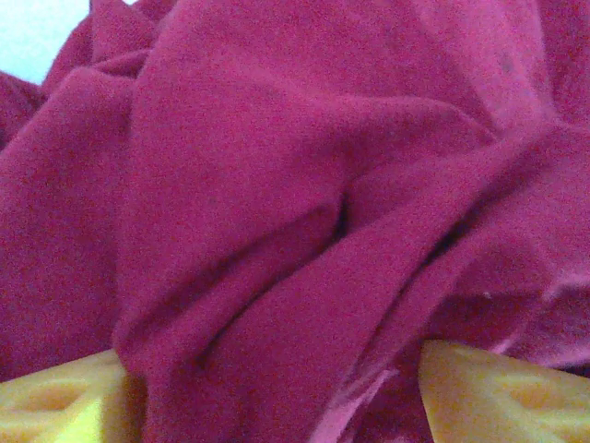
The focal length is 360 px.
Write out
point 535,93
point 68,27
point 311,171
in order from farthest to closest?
point 535,93 → point 68,27 → point 311,171

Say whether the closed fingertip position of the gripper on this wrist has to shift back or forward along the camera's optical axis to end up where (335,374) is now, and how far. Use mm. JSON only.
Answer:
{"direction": "back", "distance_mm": 24}

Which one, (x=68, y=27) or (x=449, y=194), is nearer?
(x=449, y=194)

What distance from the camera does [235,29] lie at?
0.089m

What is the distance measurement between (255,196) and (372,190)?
0.121 feet

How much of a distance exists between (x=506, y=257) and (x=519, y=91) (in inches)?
4.81

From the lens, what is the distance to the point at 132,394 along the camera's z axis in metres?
0.076

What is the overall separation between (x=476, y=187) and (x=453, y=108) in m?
0.077

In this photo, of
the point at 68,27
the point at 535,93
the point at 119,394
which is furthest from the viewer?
the point at 535,93

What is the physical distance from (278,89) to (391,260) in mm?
49

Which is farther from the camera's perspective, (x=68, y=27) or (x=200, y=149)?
(x=68, y=27)

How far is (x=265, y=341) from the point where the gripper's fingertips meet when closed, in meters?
0.022

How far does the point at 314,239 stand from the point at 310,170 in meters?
0.017

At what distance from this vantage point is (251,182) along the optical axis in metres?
0.079

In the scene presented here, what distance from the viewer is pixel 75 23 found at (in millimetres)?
132

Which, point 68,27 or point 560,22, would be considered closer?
point 68,27

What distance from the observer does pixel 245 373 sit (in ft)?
0.246

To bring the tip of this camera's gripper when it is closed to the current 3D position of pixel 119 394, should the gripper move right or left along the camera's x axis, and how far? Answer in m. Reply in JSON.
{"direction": "left", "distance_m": 0.034}

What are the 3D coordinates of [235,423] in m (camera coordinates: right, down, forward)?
(-0.011, 0.041, 0.074)

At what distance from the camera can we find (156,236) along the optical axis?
0.250 ft

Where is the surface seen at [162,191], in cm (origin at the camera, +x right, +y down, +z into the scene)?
(-2.7, -0.7, 7.6)

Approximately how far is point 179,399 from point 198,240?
0.032 m

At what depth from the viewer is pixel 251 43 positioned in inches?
3.66

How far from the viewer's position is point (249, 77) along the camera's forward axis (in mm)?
87

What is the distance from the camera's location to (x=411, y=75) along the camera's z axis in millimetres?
142

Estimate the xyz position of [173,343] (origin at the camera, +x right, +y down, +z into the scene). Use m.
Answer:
(-0.023, 0.024, 0.073)

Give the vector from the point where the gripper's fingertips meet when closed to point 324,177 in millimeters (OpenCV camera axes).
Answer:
(8, -47, 3)
